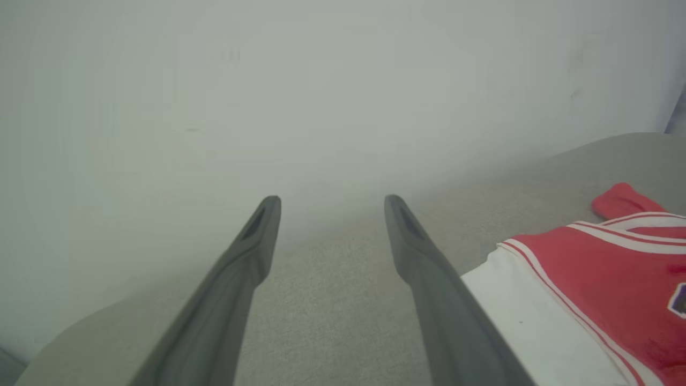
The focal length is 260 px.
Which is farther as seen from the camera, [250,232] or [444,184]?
[444,184]

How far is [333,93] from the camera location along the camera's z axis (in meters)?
0.464

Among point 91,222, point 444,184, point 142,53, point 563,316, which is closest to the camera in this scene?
point 563,316

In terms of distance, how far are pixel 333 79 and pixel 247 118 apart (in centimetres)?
16.2

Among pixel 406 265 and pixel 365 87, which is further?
pixel 365 87

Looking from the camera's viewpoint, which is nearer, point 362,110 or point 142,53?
point 142,53

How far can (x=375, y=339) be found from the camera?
0.777 ft

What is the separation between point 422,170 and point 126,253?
63.2 cm

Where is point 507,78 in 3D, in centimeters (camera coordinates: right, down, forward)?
(35.6, -23.1, 54.7)

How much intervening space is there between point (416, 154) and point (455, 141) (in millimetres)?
100

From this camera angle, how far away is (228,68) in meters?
0.404

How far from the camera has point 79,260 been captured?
18.65 inches

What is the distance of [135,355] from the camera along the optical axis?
273 mm

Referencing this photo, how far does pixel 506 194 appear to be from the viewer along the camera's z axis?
38.8 cm

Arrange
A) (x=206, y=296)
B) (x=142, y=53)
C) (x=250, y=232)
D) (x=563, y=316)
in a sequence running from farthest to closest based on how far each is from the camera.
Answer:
(x=142, y=53), (x=563, y=316), (x=250, y=232), (x=206, y=296)

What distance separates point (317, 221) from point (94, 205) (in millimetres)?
404

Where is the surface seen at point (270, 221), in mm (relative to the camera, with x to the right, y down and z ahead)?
(-24, 12, 90)

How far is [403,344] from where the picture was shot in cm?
22.7

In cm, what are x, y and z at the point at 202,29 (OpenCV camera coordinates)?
(-20.2, -22.9, 37.3)

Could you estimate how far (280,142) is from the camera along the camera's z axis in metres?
0.478

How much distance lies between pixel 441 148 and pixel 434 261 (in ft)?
1.825

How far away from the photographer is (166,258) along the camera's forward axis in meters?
0.521

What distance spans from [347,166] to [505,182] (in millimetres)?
281
